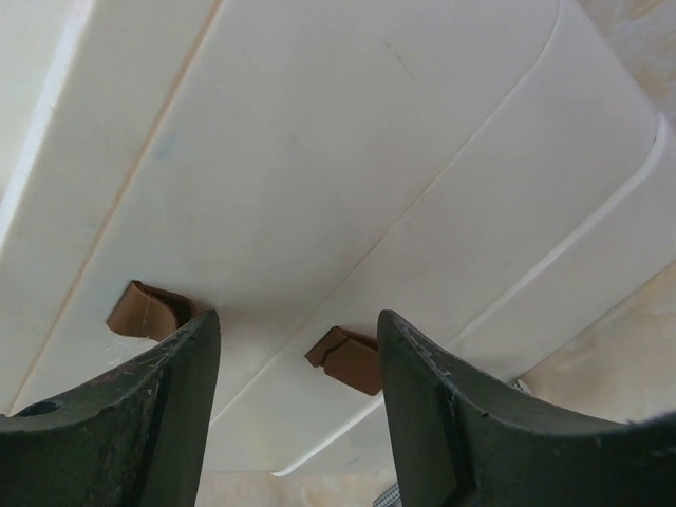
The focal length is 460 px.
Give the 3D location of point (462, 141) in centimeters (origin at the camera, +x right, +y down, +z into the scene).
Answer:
(3.4, -3.1, 13.0)

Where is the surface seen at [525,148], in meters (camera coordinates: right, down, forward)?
(0.056, -0.031, 0.139)

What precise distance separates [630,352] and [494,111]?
0.16 m

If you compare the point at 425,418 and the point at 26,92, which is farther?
the point at 26,92

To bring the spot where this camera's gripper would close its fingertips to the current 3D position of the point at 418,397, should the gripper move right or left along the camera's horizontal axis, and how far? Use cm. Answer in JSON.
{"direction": "right", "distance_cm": 3.0}

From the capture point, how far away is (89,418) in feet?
0.20

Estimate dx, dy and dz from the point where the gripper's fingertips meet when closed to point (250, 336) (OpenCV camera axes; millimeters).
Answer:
(-17, 7, 8)

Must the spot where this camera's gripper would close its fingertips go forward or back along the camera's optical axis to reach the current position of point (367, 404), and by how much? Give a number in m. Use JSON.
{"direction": "forward", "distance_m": 0.076}

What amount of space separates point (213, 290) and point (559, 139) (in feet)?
0.38

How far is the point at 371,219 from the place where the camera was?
0.451ft

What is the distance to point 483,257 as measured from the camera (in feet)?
0.56

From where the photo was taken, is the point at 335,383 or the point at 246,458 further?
the point at 246,458

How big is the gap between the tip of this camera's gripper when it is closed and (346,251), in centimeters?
2.7

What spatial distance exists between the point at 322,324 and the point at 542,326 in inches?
4.55

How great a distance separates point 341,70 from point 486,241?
0.09 metres

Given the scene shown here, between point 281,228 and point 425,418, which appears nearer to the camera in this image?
point 425,418

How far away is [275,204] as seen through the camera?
0.12 m

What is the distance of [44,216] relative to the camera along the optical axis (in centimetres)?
10.0

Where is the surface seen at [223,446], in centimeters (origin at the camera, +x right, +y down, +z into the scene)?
(-5.4, 9.0, 21.0)

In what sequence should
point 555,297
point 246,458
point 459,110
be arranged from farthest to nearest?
point 246,458 → point 555,297 → point 459,110

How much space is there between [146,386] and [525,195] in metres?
0.13

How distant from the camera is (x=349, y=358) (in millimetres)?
175

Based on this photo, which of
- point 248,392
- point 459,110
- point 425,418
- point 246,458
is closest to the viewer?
point 425,418

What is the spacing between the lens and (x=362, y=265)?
15.0cm

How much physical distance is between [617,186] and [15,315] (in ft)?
0.65

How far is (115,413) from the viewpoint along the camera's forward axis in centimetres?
6.8

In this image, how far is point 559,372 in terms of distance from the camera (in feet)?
0.80
